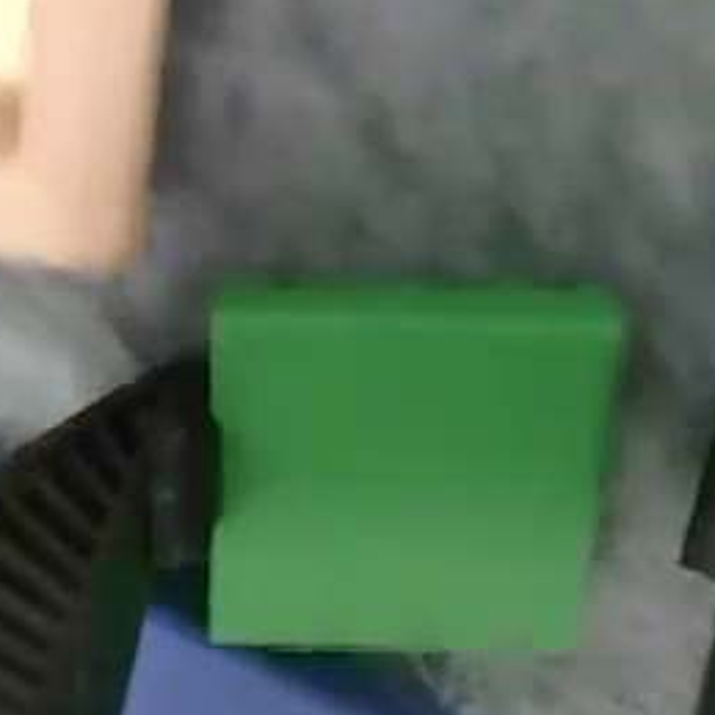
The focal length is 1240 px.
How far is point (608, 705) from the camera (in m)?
0.136
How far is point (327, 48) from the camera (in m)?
0.103
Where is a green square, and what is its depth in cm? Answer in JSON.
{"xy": [412, 434], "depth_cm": 11.3}
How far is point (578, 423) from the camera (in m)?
0.112
